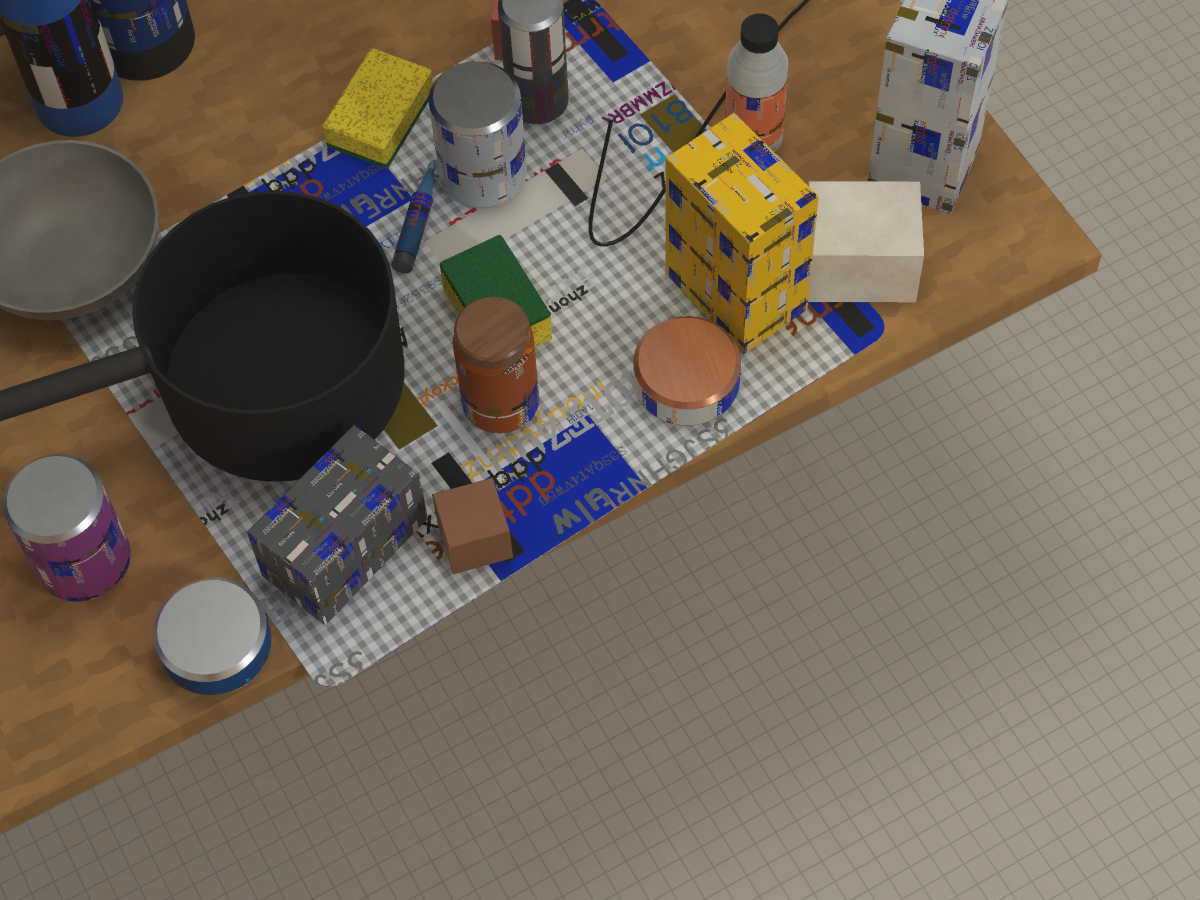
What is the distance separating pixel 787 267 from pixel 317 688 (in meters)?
0.830

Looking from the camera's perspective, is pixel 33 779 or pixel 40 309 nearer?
pixel 33 779

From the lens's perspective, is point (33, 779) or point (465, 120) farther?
point (465, 120)

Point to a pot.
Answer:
[257, 335]

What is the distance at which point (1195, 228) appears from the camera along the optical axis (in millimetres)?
2664

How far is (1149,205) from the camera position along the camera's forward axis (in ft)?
8.792

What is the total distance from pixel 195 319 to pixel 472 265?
0.232 m

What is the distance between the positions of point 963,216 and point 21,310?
0.770m

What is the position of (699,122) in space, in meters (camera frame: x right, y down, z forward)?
(0.085, -0.279, 2.010)

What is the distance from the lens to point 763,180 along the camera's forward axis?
1.782 metres

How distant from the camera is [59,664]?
178.7cm

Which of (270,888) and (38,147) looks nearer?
(38,147)

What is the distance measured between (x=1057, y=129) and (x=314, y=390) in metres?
1.179

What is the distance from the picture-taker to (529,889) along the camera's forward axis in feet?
7.601

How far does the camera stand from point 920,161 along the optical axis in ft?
6.284

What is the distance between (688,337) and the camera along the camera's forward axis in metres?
1.868

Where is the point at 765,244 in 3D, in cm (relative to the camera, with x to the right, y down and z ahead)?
(12.4, -15.5, 177.6)

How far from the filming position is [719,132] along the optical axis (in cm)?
180.4
